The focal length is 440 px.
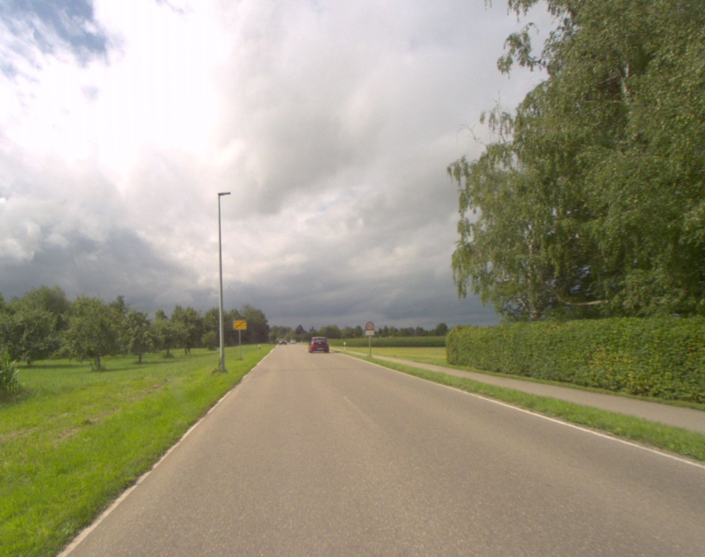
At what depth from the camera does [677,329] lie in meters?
13.3

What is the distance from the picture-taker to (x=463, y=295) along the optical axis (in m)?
24.6

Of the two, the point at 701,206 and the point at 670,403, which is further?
the point at 670,403

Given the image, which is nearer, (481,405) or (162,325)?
(481,405)

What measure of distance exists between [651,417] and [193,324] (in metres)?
55.0

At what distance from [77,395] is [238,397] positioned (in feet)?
21.3

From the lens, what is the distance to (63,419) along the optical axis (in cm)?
900

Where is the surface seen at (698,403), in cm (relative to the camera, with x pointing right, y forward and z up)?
(929, 1338, -357)

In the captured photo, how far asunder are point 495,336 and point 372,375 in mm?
8573

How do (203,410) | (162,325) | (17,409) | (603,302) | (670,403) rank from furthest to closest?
(162,325)
(603,302)
(670,403)
(17,409)
(203,410)

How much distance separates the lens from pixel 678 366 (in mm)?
12861

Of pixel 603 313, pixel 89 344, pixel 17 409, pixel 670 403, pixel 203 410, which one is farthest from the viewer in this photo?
pixel 89 344

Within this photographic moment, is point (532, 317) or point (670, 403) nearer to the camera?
point (670, 403)

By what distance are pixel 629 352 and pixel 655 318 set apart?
1558 mm

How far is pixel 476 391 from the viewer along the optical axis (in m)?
12.2

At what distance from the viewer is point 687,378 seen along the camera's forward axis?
12621mm

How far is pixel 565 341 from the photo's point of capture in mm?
17404

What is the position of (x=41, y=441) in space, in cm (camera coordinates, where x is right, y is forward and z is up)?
(-581, 705, -301)

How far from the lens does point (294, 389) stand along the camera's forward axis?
12.8 metres

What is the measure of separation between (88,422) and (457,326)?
23.4 m

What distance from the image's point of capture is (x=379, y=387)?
13466 millimetres

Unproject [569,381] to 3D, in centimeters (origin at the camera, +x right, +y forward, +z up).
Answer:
(769, 1713, -387)

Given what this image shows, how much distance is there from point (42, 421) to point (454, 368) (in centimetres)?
2269
